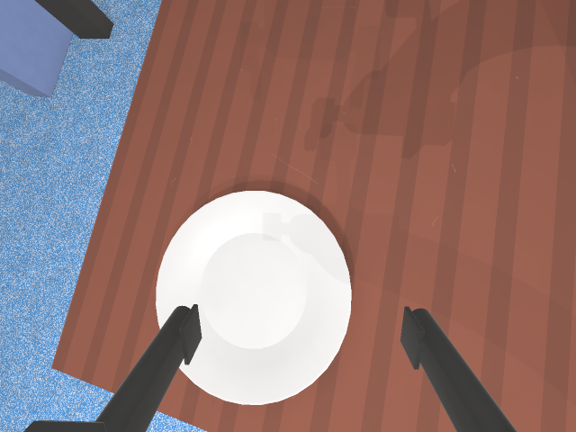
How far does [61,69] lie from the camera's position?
150.0cm

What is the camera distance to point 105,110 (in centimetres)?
137.4

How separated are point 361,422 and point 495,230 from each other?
25.4cm

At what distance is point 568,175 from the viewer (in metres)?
0.287

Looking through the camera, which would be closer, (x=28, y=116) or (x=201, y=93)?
(x=201, y=93)

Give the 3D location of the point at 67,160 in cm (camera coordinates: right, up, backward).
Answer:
(-113.1, 28.3, -137.1)

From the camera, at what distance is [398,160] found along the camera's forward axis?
32.9 centimetres

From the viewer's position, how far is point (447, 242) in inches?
11.86

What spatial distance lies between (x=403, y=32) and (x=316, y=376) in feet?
1.440

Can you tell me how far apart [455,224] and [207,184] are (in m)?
0.319

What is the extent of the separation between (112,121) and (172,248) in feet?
4.410

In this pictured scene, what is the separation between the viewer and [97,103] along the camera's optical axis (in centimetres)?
139.4

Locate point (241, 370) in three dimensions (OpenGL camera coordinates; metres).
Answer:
(-0.054, -0.181, -0.314)

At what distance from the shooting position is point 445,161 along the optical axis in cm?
31.7

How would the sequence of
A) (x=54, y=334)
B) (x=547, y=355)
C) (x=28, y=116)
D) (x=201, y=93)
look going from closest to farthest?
1. (x=547, y=355)
2. (x=201, y=93)
3. (x=54, y=334)
4. (x=28, y=116)

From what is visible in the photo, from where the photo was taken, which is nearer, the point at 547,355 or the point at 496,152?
the point at 547,355

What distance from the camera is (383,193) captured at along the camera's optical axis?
0.326m
